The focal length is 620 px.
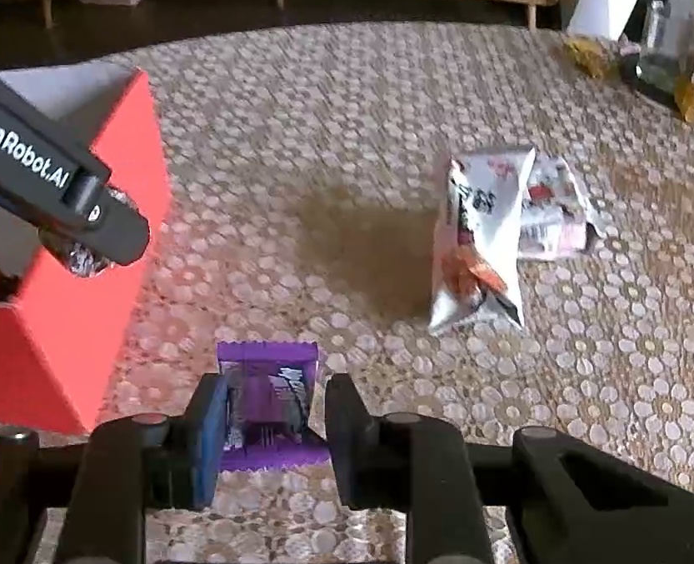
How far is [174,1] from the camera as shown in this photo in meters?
1.860

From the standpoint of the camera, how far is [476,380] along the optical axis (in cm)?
34.0

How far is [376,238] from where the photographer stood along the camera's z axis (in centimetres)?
41.8

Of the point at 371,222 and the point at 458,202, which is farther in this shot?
the point at 371,222

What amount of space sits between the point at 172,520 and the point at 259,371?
180 mm

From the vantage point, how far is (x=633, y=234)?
0.426 metres

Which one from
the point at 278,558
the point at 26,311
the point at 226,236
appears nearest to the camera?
the point at 26,311

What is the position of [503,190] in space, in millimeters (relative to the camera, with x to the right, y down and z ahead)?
(97, -55, 373)

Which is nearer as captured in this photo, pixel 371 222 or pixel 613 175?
pixel 371 222

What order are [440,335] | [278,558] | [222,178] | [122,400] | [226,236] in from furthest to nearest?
1. [222,178]
2. [226,236]
3. [440,335]
4. [122,400]
5. [278,558]

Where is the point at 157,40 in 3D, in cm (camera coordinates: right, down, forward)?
(-54.8, -71.1, 168.0)

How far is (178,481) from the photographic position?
88 mm

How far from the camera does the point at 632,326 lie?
0.366 meters

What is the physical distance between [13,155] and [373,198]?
13.63 inches

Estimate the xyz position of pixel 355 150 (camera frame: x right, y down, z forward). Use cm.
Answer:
(0.7, -10.4, 48.6)

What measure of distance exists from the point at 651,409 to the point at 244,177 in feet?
1.071

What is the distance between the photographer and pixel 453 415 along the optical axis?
0.323 meters

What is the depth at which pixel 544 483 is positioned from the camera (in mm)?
78

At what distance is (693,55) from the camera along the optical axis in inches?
20.22

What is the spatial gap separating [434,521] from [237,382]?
76 millimetres

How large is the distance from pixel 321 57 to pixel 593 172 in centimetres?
29.1

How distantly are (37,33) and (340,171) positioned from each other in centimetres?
177.9

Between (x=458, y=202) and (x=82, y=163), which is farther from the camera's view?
(x=458, y=202)
